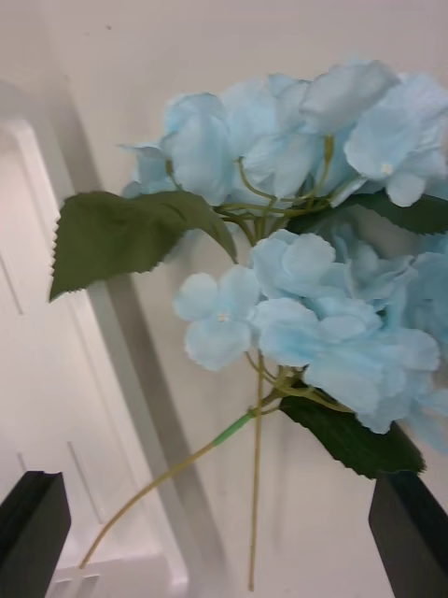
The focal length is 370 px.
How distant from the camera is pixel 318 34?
226 mm

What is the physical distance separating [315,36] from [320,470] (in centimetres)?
29.8

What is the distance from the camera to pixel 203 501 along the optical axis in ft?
0.953

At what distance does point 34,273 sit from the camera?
0.860ft

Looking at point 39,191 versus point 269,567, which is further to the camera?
point 269,567

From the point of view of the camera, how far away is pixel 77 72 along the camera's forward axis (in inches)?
9.73

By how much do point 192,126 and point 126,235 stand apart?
0.238 feet

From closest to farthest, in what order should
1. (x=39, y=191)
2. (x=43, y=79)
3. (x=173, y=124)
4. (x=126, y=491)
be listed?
(x=173, y=124) → (x=39, y=191) → (x=43, y=79) → (x=126, y=491)

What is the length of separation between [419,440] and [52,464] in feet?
0.908

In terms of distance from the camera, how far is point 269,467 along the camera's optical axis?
279 millimetres

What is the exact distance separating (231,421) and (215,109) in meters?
0.210

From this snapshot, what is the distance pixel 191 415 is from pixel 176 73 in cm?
24.1

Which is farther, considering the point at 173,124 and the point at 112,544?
the point at 112,544

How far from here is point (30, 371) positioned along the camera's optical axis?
27.6 cm

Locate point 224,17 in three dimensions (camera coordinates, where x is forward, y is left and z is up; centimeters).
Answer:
(23.1, -0.2, 18.0)

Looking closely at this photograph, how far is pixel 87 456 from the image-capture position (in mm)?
282

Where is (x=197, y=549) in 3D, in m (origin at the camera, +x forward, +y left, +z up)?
(0.299, 0.020, -0.207)

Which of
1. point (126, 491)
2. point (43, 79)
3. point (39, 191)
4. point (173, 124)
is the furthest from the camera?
point (126, 491)

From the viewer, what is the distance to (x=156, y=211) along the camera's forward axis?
200mm

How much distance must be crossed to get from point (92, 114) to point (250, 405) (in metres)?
0.236

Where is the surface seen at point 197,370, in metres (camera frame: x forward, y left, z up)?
(0.273, 0.018, -0.053)

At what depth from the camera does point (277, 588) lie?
0.296 meters
